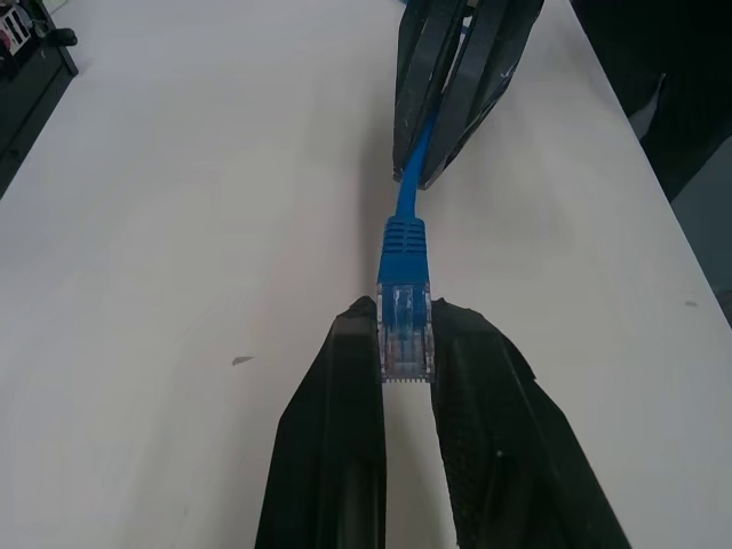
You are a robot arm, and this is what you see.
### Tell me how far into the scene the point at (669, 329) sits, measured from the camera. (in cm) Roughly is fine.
15 cm.

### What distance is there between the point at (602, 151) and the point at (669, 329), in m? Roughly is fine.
0.10 m.

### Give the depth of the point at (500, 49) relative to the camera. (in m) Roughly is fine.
0.11 m.

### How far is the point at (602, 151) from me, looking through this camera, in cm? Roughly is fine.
21 cm.

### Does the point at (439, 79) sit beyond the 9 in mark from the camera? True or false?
False.

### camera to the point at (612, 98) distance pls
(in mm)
238 mm.

